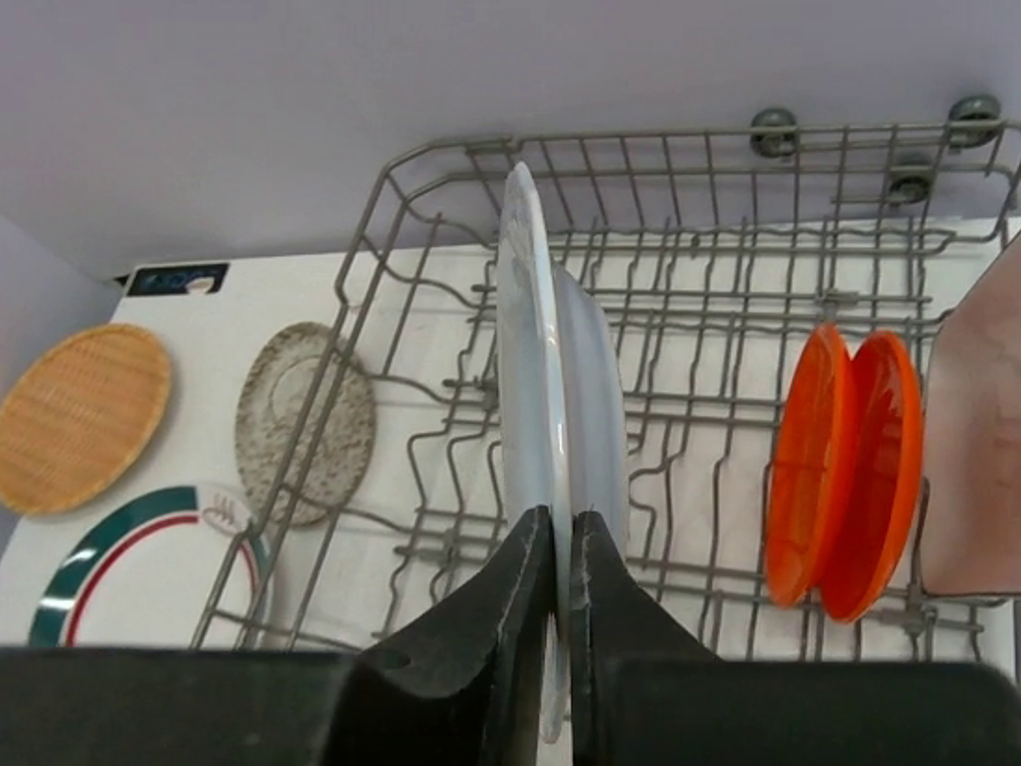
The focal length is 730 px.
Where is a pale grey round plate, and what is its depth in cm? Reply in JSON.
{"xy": [281, 374], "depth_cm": 58.6}
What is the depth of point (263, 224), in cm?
62.9
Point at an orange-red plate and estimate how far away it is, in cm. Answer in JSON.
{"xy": [813, 527], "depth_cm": 32.0}
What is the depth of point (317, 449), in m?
0.546
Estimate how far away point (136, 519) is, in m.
0.551
